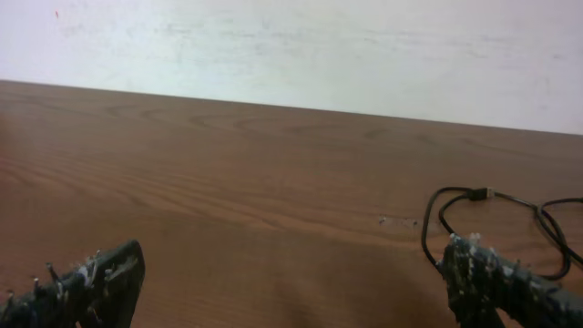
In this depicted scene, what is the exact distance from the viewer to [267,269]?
28.5cm

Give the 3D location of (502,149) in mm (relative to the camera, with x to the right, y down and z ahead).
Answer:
(343, -21, 470)

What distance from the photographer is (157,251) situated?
303 millimetres

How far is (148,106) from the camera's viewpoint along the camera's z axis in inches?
24.36

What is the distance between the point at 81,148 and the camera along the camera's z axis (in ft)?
1.557

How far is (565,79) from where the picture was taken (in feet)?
1.569

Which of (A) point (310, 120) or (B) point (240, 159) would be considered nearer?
(B) point (240, 159)

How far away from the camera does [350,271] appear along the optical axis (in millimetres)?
282

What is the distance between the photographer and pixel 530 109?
512 mm

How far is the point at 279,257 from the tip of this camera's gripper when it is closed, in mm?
210

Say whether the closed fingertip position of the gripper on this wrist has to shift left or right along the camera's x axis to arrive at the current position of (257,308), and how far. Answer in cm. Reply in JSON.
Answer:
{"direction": "left", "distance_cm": 2.7}

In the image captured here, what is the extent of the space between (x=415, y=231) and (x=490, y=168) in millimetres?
196

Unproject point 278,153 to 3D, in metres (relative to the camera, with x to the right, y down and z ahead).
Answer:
(-0.016, -0.014, 0.460)

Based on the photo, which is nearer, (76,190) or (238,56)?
(76,190)

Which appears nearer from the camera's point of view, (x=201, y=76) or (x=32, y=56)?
(x=201, y=76)

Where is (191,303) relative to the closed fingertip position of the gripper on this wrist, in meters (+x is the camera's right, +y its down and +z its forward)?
(-0.084, 0.087, 0.159)

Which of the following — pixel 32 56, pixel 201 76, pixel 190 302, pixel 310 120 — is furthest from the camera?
pixel 32 56

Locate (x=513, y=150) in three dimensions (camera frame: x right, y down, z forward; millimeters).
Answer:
(359, -19, 468)

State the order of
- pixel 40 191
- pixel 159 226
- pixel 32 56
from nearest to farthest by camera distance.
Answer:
pixel 159 226 → pixel 40 191 → pixel 32 56

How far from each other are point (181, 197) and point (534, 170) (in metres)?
0.493

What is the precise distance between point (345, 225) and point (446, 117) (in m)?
0.354

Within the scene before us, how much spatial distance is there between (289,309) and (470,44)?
495mm

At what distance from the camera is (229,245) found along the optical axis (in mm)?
308

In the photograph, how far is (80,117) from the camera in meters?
0.576

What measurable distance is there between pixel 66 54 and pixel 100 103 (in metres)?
0.172

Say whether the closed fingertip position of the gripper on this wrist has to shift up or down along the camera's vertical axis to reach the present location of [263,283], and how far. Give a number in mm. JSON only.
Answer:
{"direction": "down", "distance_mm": 77}

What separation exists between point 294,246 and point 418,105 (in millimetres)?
391
